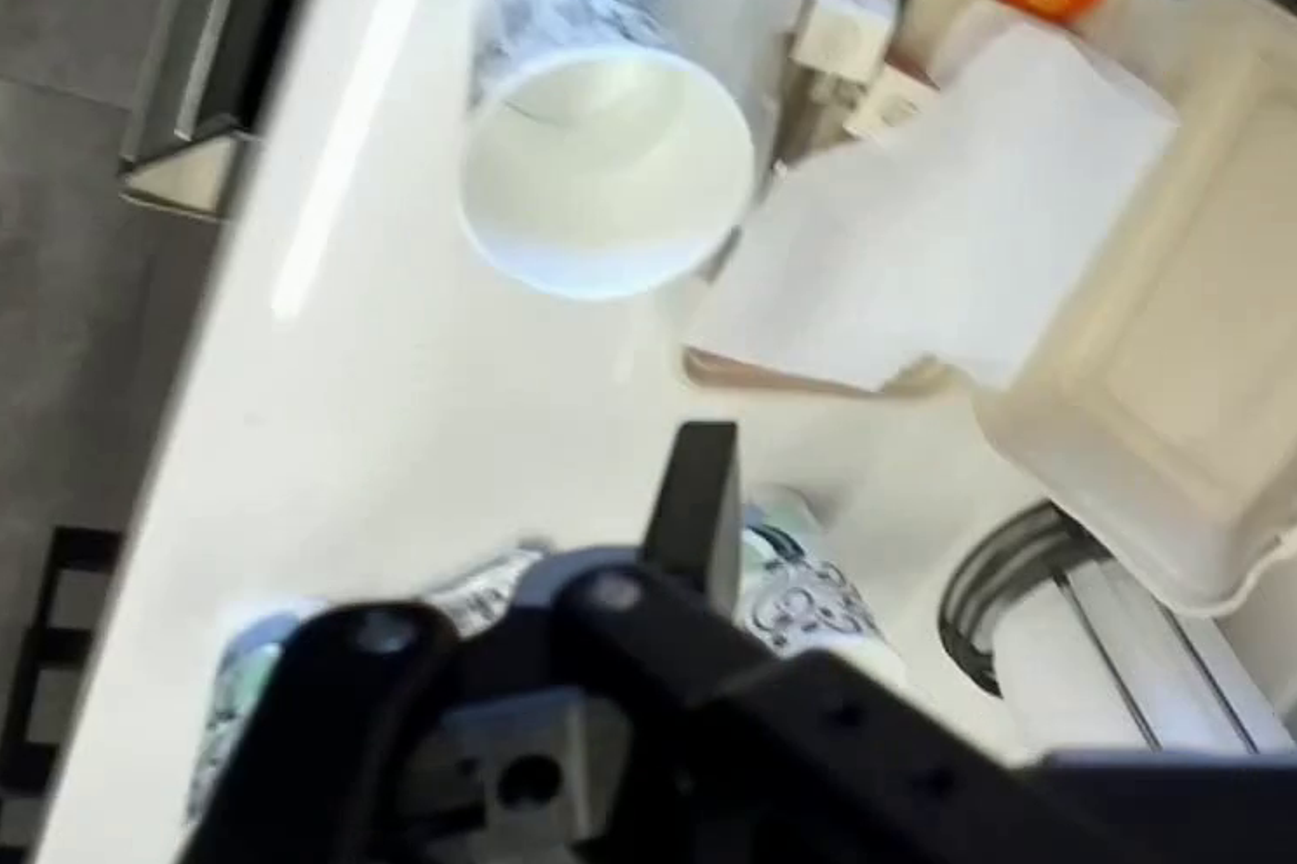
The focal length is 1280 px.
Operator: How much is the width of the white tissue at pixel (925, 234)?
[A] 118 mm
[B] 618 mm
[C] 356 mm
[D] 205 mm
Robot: A
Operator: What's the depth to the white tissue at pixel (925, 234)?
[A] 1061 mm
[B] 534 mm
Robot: B
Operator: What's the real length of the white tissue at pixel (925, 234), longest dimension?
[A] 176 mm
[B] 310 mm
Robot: A
